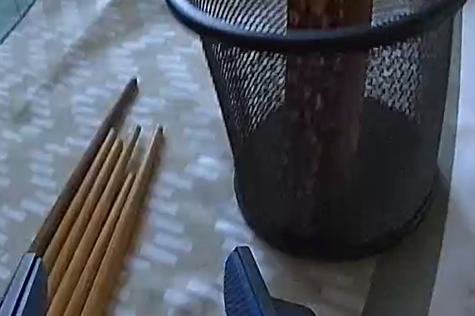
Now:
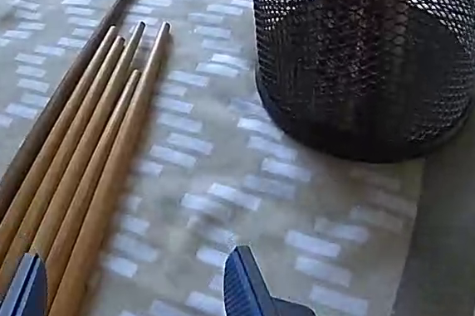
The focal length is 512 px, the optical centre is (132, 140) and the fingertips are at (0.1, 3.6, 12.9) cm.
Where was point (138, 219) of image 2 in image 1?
[127, 309]
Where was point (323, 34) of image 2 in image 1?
[284, 154]
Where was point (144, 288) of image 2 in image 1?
out of view
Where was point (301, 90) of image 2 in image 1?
[264, 202]
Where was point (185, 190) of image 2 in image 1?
[167, 285]
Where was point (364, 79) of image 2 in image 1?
[313, 198]
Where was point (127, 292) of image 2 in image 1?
out of view
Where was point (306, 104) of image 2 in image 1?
[269, 213]
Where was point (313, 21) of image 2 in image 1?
[276, 142]
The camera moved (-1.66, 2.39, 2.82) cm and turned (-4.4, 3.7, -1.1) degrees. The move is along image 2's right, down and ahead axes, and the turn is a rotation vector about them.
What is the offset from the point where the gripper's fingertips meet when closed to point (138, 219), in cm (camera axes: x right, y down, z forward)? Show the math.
Match in image 1: (127, 309)
Lens distortion: too large to triangulate
Depth by eye: about 15.5 cm
Right of the camera = (x - centre x) * depth / focal length = (138 - 132) * 15.5 / 512 = 0.2 cm
Down from the camera = (y - centre y) * depth / focal length = (219 - 140) * 15.5 / 512 = 2.4 cm
Offset = (right, down, depth) - fingertips = (0.2, 2.4, 15.5) - (0.1, 3.6, 12.9) = (0.1, -1.2, 2.6) cm
Between the fingers? no
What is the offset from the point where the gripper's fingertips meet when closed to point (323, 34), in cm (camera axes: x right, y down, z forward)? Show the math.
Match in image 1: (284, 154)
Lens distortion: too large to triangulate
Depth by eye: about 12.4 cm
Right of the camera: about 4.9 cm
Down from the camera: about -2.7 cm
Offset = (right, down, depth) - fingertips = (4.9, -2.7, 12.4) - (0.1, 3.6, 12.9) = (4.8, -6.3, -0.5) cm
Between the fingers? no
